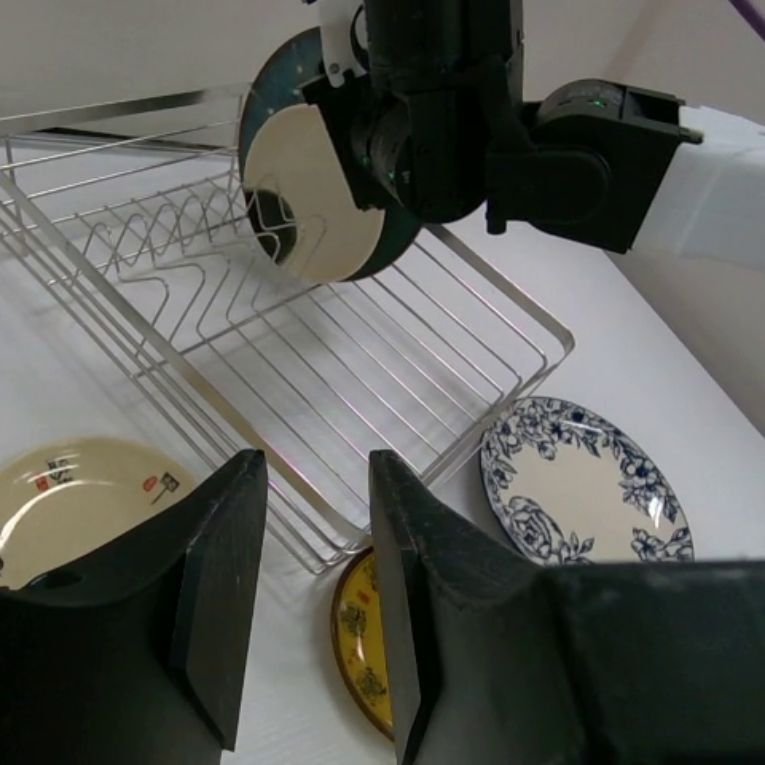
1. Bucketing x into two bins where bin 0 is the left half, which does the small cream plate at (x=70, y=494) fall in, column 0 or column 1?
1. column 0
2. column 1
1.
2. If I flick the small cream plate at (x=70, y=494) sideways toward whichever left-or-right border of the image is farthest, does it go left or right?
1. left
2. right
2.
